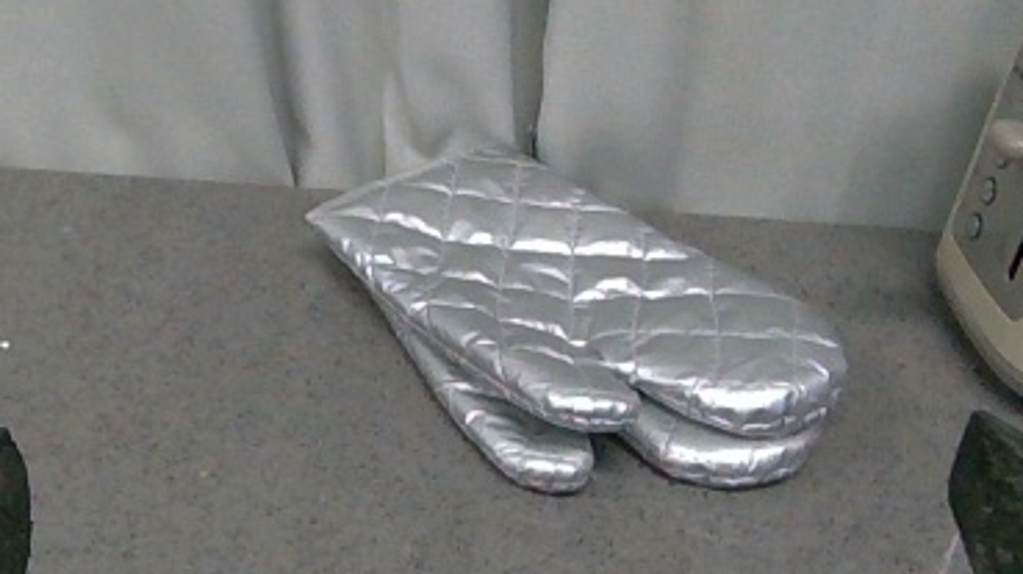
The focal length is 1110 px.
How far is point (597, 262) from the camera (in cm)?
58.0
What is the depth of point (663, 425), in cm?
49.6
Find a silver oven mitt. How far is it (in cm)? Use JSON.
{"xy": [561, 306], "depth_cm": 55.3}
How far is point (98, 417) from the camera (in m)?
0.524
